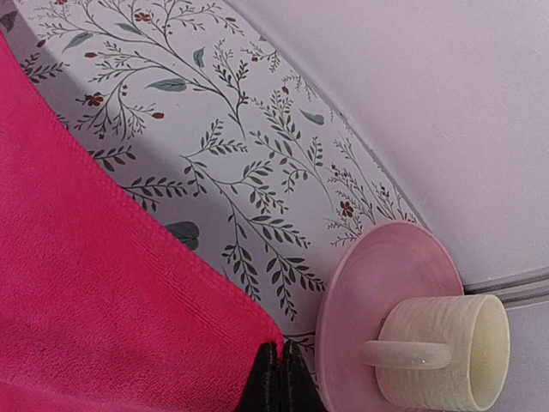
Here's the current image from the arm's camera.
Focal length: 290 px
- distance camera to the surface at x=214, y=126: 21.4 cm.
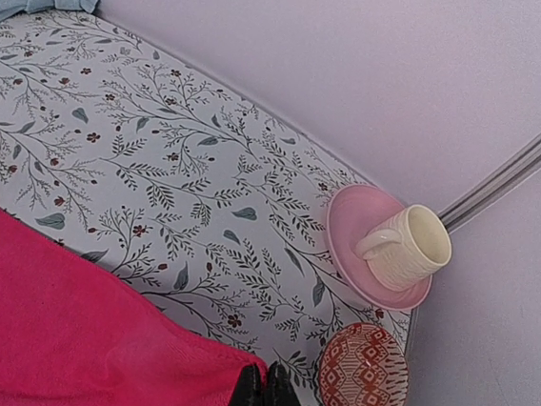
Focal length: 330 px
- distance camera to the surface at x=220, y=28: 47.3 cm.
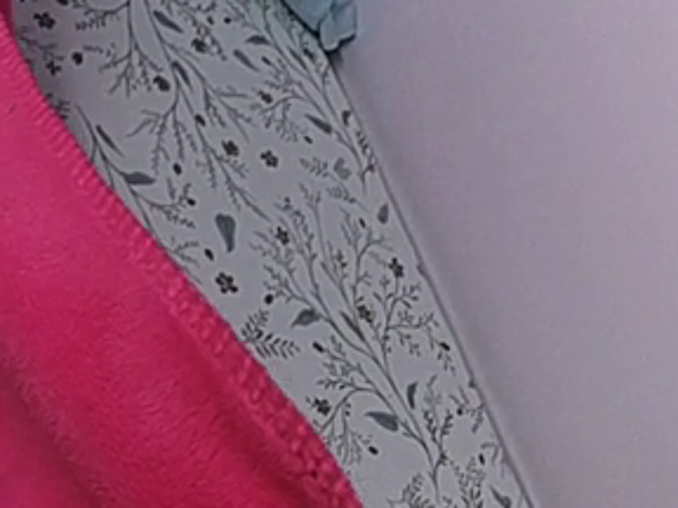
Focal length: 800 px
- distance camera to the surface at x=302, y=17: 78.3 cm.
